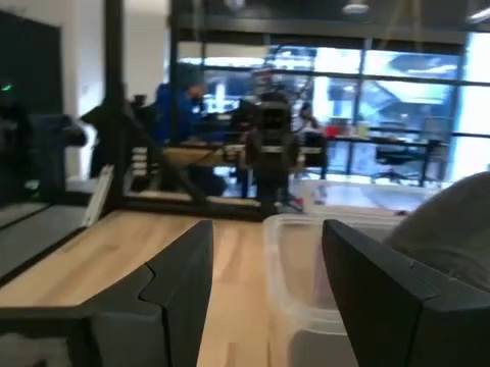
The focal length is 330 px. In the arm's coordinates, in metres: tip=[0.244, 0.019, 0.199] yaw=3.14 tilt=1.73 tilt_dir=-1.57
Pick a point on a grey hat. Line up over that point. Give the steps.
Grey hat: at (475, 220)
Where the gripper would land: below the picture
Gap right in the picture ≈ 0.166 m
Gap up in the picture ≈ 0.136 m
Picture right, in the arm's axes = (cos(yaw), sin(yaw)) = (cos(3.14), sin(3.14)) = (-1.000, 0.002)
Picture up, in the arm's axes = (-sin(yaw), cos(yaw)) = (-0.002, -1.000)
Move = gap right × picture right + gap up × picture up = 0.166 × (-1.000, 0.002) + 0.136 × (-0.002, -1.000) = (-0.166, -0.136) m
New position = tip + move = (0.244, 0.019) + (-0.166, -0.136) = (0.078, -0.117) m
Length of the move = √((-0.166)² + (-0.136)²) = 0.215 m
Already lined up (within 0.02 m)? 0.215 ≥ 0.02, so no
